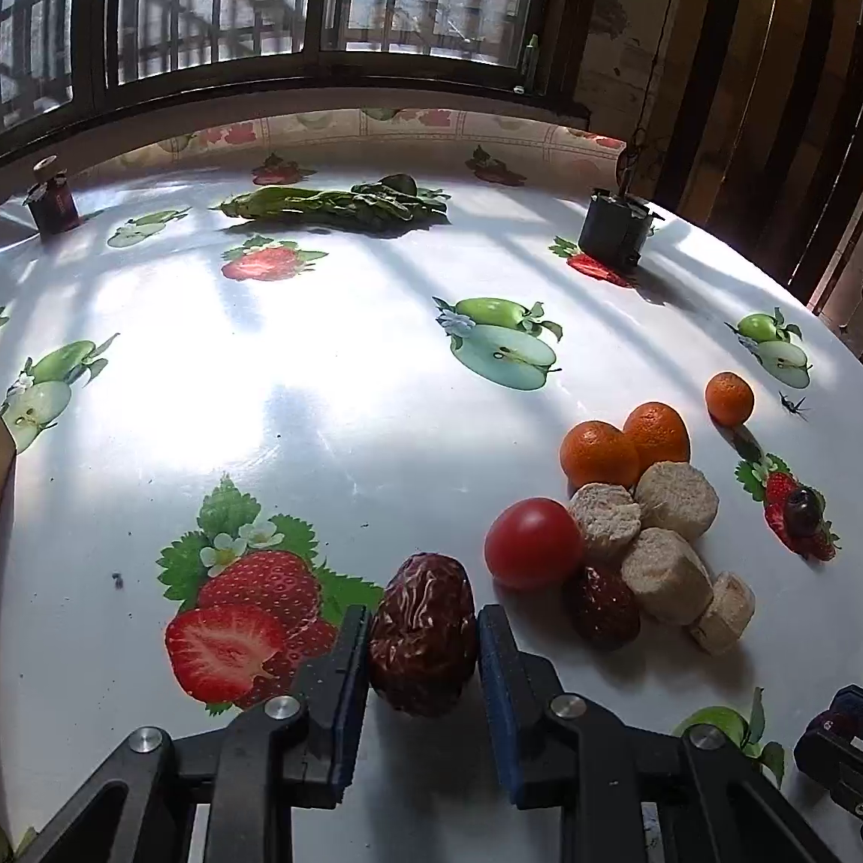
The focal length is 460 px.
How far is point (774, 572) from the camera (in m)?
0.17
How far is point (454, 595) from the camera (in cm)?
11.1
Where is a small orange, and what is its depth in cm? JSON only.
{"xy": [596, 454], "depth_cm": 16.6}
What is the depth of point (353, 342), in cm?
22.7
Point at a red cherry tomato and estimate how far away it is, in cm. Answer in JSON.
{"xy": [533, 541], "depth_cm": 13.9}
